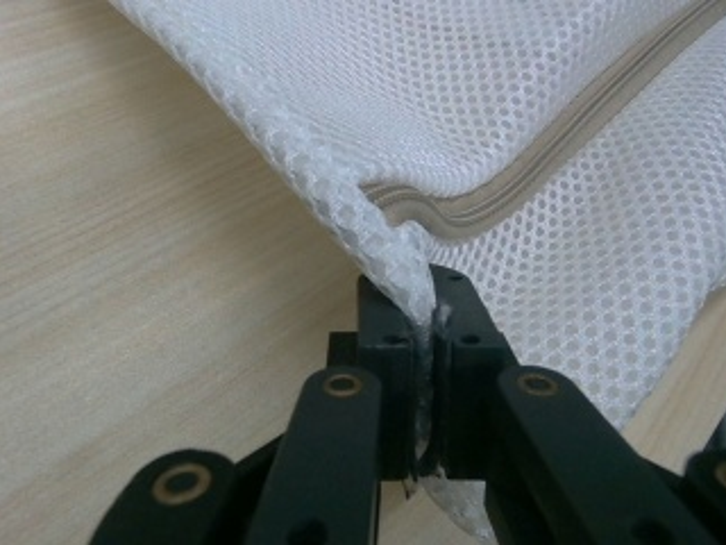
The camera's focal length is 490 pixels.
1. From where the camera stands, is point (395, 273) or the beige zipper @ (556, 153) closer?
point (395, 273)
2. What's the camera's distance to point (615, 191) (m)? Digits only.
0.137
3. Tell me the distance between the camera and point (545, 103). (in m) Digits only.
0.148
4. What's the range from the camera to point (302, 260) (m)? Digits only.
0.135
5. How far back from the lens is point (443, 126) (m)? Digits only.
0.135
6. Check which of point (318, 430) and point (184, 266) is farther from the camera.
point (184, 266)
